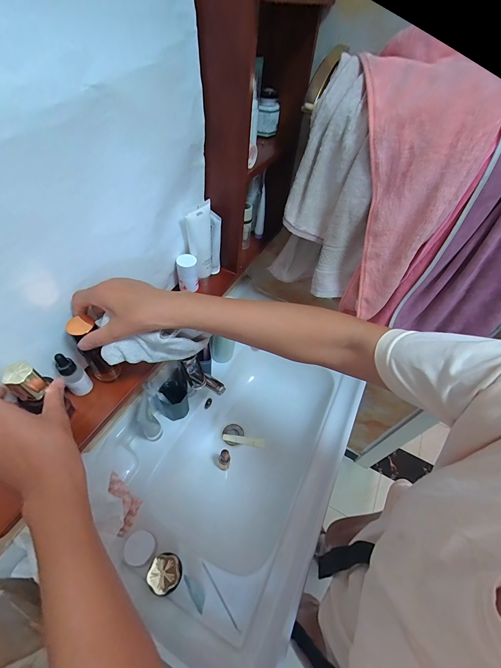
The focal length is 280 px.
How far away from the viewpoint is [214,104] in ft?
1.287

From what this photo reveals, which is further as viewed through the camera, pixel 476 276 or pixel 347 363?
pixel 476 276

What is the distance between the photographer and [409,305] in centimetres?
56.9

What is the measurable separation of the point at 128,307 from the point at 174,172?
228mm

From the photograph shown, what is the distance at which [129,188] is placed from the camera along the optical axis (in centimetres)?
36.2

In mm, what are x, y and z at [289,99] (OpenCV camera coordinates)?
(74, -438, 529)

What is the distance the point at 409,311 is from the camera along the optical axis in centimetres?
57.5

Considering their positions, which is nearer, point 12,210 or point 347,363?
point 12,210

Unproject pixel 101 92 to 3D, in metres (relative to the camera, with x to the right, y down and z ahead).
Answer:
(-0.149, -0.242, 0.284)

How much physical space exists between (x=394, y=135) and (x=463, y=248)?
0.211 meters

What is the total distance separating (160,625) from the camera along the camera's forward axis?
0.449m

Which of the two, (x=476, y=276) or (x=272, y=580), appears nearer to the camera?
(x=476, y=276)

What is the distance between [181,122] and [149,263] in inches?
7.81

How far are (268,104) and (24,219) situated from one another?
48.8 centimetres

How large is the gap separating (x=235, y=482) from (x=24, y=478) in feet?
1.894

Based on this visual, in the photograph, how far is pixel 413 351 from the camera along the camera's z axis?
286 millimetres

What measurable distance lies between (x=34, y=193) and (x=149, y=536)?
1.873 ft

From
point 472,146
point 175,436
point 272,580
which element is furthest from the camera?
point 175,436

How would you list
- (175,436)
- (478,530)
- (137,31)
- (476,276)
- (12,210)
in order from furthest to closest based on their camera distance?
1. (175,436)
2. (476,276)
3. (137,31)
4. (12,210)
5. (478,530)

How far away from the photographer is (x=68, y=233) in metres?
0.313

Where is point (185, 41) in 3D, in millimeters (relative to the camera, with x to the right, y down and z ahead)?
(-79, -354, 344)

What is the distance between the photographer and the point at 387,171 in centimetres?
44.6

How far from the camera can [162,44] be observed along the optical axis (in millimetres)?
321
